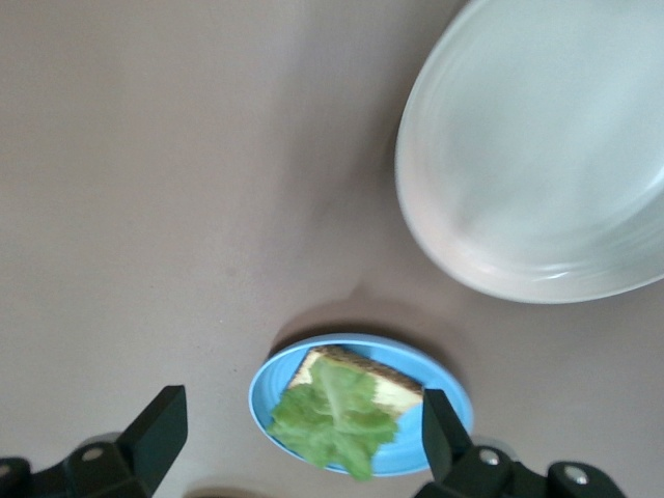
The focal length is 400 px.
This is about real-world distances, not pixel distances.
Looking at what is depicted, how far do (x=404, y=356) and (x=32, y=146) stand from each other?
318mm

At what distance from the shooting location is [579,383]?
0.334 meters

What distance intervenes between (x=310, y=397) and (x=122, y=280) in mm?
192

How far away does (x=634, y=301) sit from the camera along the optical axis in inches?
11.14

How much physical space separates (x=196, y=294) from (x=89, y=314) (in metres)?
0.121

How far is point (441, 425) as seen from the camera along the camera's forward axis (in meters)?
0.120

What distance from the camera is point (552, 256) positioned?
26.2 cm

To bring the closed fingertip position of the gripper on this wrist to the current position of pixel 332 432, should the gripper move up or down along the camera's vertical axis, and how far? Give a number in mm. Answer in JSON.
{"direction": "down", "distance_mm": 101}

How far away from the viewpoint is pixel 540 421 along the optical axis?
0.367 meters

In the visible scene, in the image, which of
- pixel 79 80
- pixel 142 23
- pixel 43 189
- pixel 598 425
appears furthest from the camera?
pixel 598 425

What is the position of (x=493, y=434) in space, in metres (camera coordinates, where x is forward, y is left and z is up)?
(0.386, -0.154, -0.178)

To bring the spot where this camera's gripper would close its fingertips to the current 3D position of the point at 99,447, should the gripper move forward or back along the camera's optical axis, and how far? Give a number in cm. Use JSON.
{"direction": "back", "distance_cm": 5.7}

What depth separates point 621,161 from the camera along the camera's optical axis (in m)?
0.227

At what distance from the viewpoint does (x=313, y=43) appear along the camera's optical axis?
0.221 metres

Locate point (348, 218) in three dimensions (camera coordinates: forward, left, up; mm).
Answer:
(278, -9, 22)

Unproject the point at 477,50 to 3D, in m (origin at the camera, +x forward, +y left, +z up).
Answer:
(0.202, -0.073, 0.101)

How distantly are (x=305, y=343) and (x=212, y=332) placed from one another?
0.324 ft

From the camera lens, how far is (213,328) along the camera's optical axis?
35.9cm

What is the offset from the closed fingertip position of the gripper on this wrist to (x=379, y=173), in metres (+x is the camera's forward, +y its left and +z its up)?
(0.093, -0.039, 0.109)

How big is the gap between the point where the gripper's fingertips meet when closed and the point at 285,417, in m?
0.220

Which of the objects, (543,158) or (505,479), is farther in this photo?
(543,158)

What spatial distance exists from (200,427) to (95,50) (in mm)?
388

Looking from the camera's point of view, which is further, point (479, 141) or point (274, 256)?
point (274, 256)

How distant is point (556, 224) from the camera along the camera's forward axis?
252 millimetres

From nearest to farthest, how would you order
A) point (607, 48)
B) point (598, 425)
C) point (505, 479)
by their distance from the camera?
point (505, 479) < point (607, 48) < point (598, 425)

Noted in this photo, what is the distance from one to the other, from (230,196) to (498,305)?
213 mm
